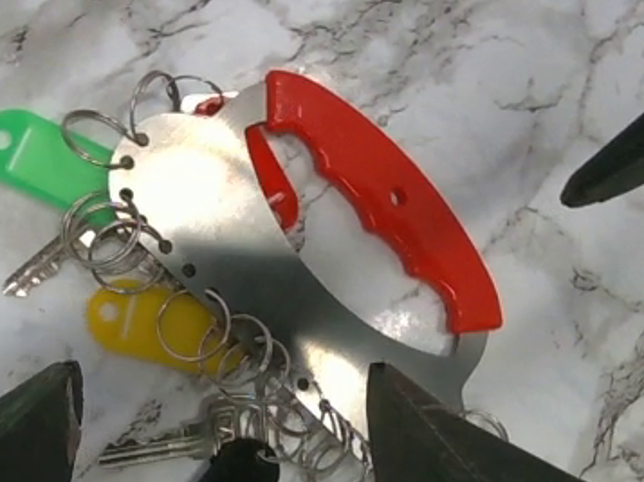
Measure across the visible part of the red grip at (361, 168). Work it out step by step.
Physical size ≈ 11.7 cm
Edges: (274, 71), (501, 323)
Size in pixels = √((501 - 274)² + (323 - 71)²) = 339 px
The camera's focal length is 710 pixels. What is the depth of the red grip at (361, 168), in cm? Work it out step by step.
Depth = focal length × physical size / size in pixels = 710 × 11.7 / 339 = 24.5 cm
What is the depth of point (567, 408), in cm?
26.4
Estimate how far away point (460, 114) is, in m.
0.255
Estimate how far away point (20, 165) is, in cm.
20.3
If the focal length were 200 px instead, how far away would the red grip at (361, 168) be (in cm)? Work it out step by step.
Depth = focal length × physical size / size in pixels = 200 × 11.7 / 339 = 6.9 cm
